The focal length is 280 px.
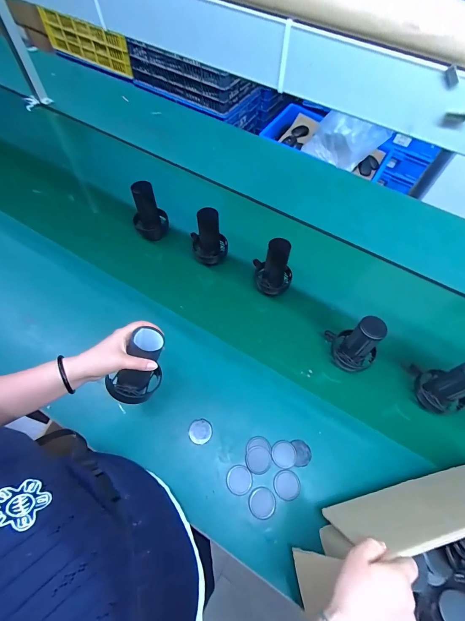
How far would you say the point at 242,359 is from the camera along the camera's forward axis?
27.55 inches

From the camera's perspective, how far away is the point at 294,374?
0.689 meters

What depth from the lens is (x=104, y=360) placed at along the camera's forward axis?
43.7 cm

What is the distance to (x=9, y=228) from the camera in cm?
83.0

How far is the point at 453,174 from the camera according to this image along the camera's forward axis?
159.3cm

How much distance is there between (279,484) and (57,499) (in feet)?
1.505

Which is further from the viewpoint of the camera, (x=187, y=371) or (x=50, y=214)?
(x=50, y=214)

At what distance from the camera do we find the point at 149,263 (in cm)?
102.2

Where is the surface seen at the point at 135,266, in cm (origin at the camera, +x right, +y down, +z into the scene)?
(-36.7, -16.6, 107.2)

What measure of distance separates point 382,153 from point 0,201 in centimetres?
184.2

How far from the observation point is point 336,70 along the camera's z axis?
203mm

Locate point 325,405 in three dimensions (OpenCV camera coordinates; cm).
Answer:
(21.5, 21.9, 65.4)

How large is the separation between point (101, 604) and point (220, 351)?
20.87 inches

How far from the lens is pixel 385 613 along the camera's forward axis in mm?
306

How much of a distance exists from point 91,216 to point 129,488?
994 mm

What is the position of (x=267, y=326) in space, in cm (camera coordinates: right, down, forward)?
(10.6, 4.9, 85.3)

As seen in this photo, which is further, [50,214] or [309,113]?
[309,113]

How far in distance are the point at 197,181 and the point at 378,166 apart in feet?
3.704

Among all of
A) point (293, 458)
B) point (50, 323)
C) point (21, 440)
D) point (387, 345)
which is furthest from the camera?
point (387, 345)

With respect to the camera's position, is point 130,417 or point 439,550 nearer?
point 439,550

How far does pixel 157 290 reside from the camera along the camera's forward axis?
3.454 feet

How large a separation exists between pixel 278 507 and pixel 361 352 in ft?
1.163

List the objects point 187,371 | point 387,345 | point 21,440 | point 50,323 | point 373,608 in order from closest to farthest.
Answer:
point 21,440, point 373,608, point 187,371, point 50,323, point 387,345
